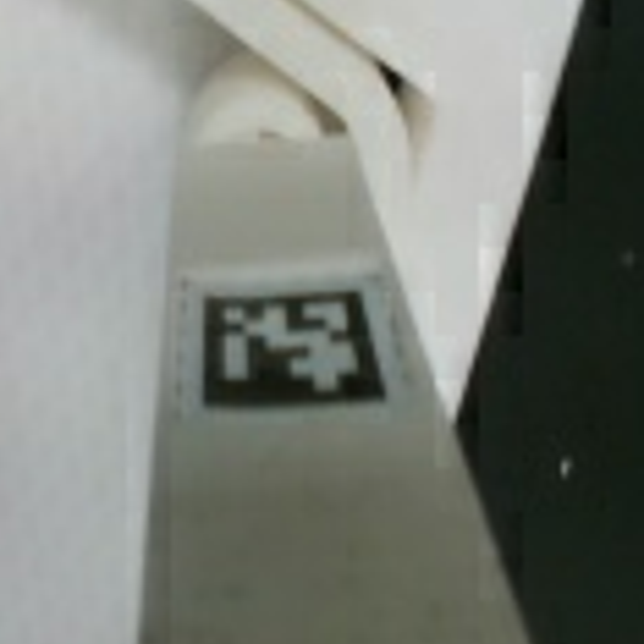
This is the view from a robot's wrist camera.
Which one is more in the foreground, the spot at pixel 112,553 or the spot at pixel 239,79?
The spot at pixel 239,79.
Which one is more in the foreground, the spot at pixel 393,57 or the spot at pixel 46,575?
The spot at pixel 393,57.
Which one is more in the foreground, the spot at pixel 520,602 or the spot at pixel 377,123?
The spot at pixel 377,123.
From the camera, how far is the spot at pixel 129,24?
18.6cm.
